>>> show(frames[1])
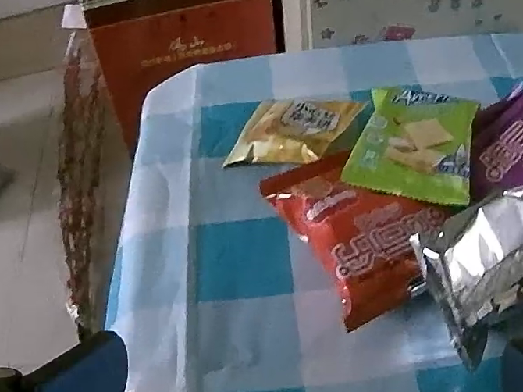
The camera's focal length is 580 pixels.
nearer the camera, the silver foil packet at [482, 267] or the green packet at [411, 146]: the silver foil packet
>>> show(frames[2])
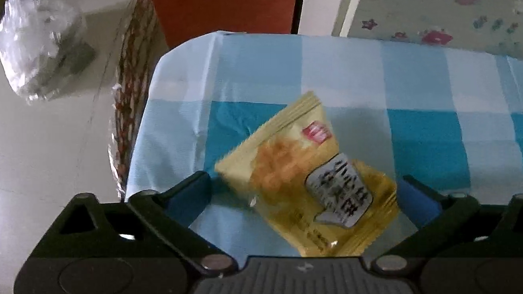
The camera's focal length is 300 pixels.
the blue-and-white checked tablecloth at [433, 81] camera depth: 19.6 cm
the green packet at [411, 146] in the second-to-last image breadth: 6.3 cm
